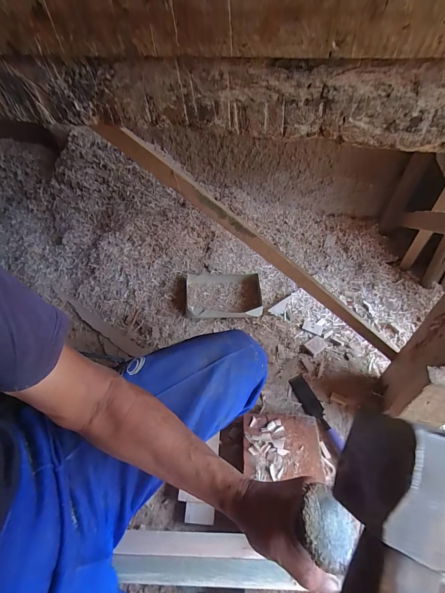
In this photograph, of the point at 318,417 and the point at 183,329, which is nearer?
the point at 318,417

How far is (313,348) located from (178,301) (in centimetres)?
39.9

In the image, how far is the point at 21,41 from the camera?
8.55 inches

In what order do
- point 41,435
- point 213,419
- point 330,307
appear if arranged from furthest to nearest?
point 330,307, point 213,419, point 41,435

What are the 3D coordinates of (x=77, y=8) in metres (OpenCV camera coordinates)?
(-0.099, -0.198, 0.196)

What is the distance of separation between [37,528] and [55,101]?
1.384 feet

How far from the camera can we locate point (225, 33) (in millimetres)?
190

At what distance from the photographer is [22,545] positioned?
0.28 m

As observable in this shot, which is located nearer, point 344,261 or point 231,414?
point 231,414

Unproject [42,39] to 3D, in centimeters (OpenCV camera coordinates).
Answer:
(-13.4, -19.2, 21.2)

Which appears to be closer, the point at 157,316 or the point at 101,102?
the point at 101,102

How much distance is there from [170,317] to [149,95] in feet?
2.08

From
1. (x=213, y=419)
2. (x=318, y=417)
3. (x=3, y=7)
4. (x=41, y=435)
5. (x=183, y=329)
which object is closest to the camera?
(x=3, y=7)

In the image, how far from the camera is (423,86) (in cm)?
19.5

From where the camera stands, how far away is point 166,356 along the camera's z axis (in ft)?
1.54

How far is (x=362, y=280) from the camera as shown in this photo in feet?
3.07

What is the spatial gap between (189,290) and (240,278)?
0.16 m

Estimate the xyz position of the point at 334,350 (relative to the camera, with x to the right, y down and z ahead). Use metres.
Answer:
(0.291, 0.141, 0.744)

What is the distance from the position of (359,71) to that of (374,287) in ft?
2.69

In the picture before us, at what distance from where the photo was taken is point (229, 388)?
1.505 feet

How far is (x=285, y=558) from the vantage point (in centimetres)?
24.6

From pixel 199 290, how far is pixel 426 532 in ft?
2.56

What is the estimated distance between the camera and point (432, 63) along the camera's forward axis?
7.23 inches
